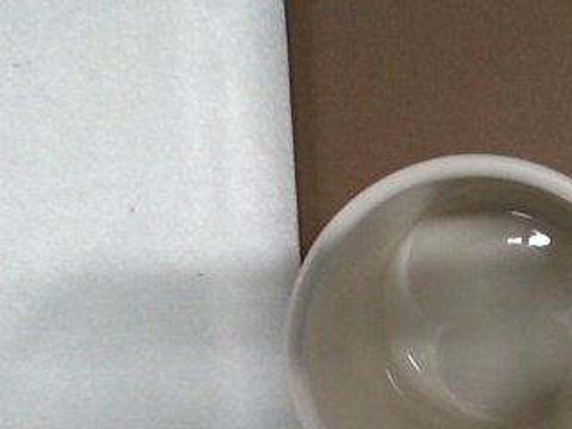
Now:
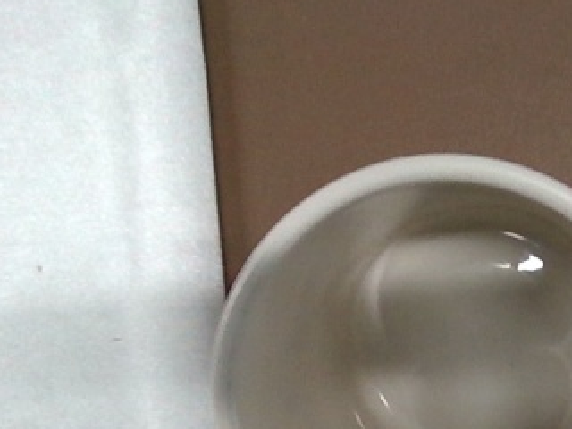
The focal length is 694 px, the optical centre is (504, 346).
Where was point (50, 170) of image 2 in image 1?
[144, 121]
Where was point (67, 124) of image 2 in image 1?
[160, 79]
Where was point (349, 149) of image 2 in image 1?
[415, 107]
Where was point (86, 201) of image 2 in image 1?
[176, 149]
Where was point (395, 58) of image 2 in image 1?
[458, 26]
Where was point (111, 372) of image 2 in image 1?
[195, 304]
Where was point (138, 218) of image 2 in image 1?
[223, 166]
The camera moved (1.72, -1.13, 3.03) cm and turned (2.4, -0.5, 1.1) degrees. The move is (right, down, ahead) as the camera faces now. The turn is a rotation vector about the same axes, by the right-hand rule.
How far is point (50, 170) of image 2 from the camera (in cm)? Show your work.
In image 1: (144, 121)
Lens distortion: too large to triangulate
Depth ≈ 21.9 cm
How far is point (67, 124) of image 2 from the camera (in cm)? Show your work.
In image 1: (160, 79)
Lens distortion: too large to triangulate
Depth ≈ 21.6 cm
